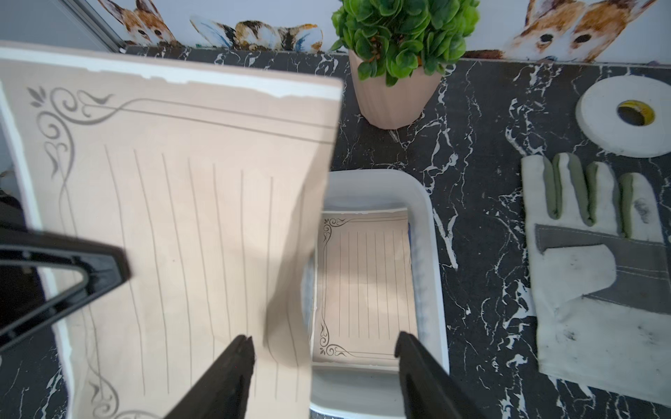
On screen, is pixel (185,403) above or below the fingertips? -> below
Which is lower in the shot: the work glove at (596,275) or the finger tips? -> the finger tips
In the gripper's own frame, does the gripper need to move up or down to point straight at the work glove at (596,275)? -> down
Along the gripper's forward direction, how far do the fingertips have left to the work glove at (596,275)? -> 15.4 centimeters
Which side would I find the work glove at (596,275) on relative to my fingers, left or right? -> right
